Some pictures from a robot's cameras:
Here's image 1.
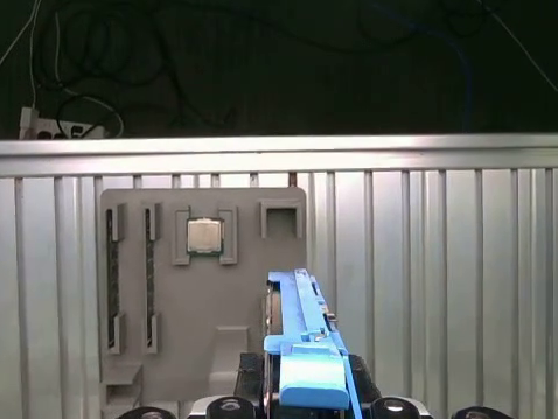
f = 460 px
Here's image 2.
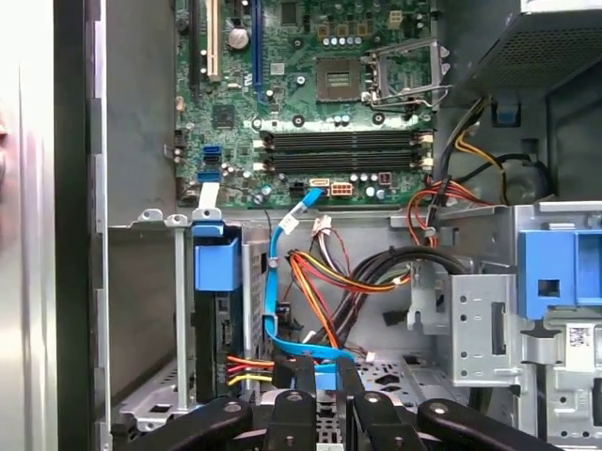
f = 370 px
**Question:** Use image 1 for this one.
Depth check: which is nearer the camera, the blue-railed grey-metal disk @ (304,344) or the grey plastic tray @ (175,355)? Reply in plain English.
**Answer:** The blue-railed grey-metal disk is nearer the lens.

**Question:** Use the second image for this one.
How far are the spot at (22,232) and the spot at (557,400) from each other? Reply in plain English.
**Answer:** Looks like 19.2 in.

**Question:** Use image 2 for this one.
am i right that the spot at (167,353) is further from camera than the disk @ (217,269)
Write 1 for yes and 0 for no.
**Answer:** 1

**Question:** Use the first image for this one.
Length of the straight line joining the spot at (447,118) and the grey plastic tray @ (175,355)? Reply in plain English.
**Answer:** It comes to 44.4 in.

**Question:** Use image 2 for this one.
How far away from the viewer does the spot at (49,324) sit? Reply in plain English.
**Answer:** Looks like 15.4 in.

